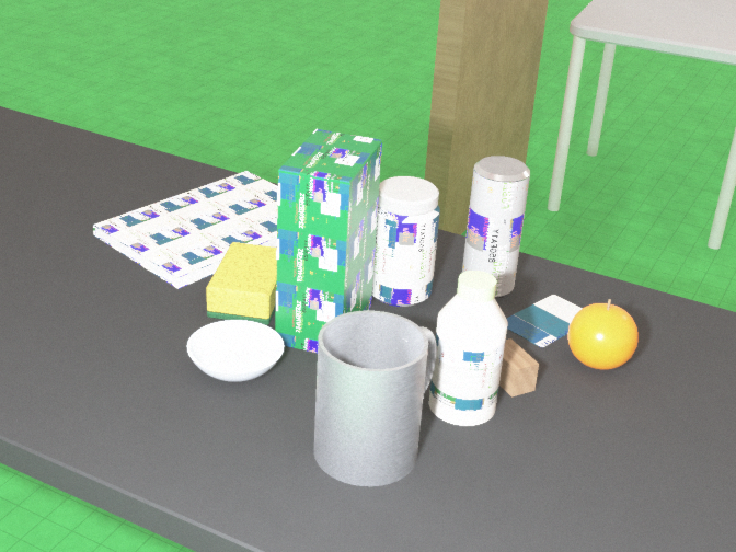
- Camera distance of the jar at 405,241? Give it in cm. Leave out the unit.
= 103.8
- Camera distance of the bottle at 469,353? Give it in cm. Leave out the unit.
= 88.7
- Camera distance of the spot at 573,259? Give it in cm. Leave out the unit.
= 249.9
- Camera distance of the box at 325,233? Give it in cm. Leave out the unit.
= 93.9
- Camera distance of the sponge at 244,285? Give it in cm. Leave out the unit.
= 103.3
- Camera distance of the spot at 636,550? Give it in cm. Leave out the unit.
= 80.9
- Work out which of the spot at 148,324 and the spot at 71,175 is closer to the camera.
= spot at 148,324
